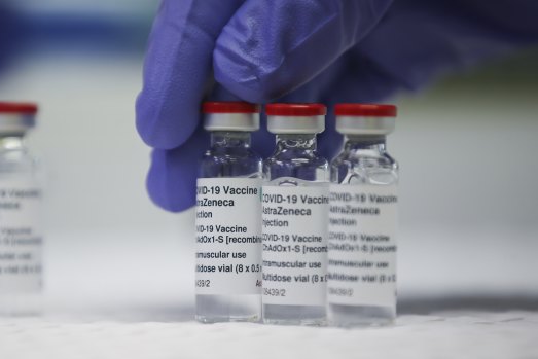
Estimate depth: the vial label at (294,245). Answer in a sentence.
=> It's 34.3 cm away.
Please tell me the depth of the glass vial at (362,219) as seen from the camera. Tell me briefly.
=> 33.5 cm or so.
I'd like the real length of the vial base at (360,316), please. Tell me briefly.
=> Probably 1.5 cm.
Give me the direct distance from the vial base at (360,316) to the vial label at (294,245). Tell me briefly.
=> Approximately 2.3 cm.
Real size comparison: the glass vial at (362,219) versus the red aluminum cap at (295,109). Which is bigger? Answer in a sentence.
=> I'd go with the glass vial.
I'd like to know the width of the glass vial at (362,219). Tell me briefly.
=> Best guess: 1.5 cm.
